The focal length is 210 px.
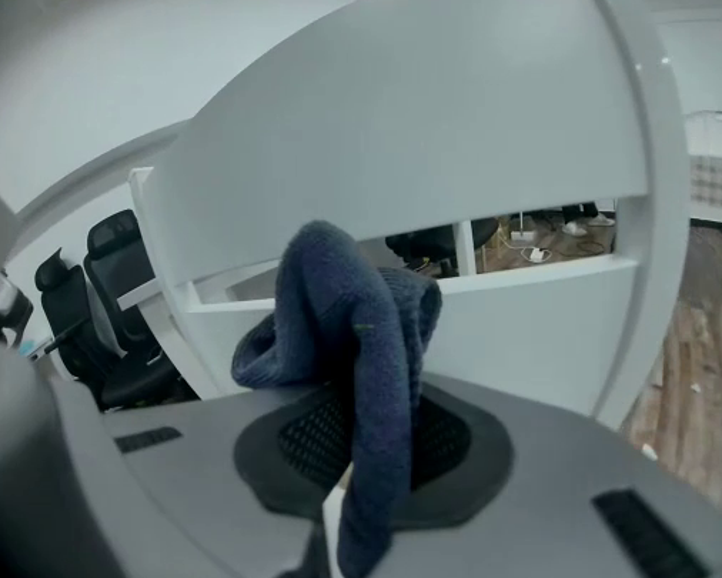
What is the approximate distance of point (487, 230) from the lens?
3.084 ft

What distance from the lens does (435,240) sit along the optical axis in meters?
0.89

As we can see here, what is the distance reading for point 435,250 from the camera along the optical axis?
89.9cm

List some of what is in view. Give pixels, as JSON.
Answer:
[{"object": "cloth", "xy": [360, 330]}]

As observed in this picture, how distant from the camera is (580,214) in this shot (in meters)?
1.41

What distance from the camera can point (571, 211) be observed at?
1.40 m

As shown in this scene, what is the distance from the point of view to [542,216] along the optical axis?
1823 mm

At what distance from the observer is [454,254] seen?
863 millimetres

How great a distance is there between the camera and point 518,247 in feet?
5.00
